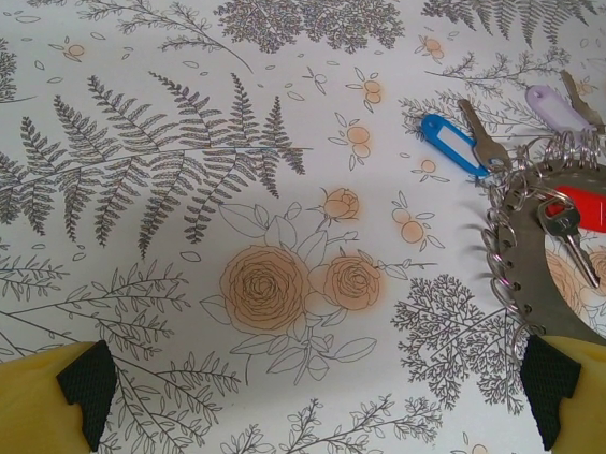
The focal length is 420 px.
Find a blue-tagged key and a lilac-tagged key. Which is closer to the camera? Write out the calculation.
Blue-tagged key: at (442, 134), depth ≈ 24.1 cm
Lilac-tagged key: at (557, 113), depth ≈ 27.2 cm
Depths: 24.1 < 27.2
Closer to the camera: blue-tagged key
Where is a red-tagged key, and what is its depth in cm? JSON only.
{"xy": [597, 209], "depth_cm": 24.0}
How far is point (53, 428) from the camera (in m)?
0.074
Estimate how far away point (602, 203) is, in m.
0.241
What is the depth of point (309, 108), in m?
0.234
